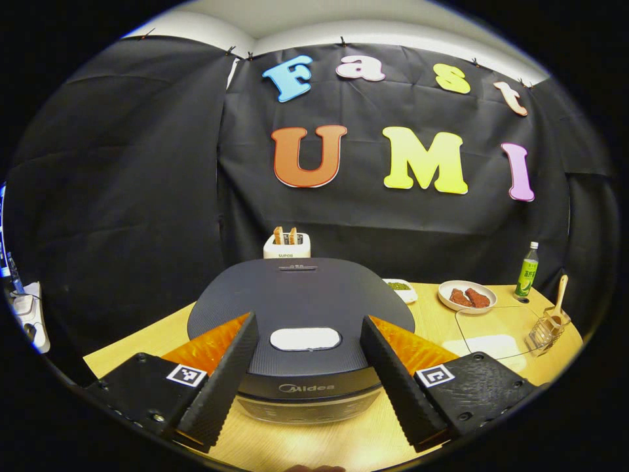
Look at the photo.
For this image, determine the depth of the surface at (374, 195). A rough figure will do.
71 centimeters
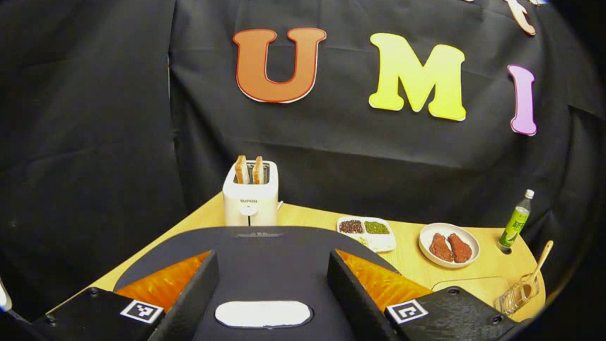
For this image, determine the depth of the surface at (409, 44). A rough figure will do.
55 centimeters
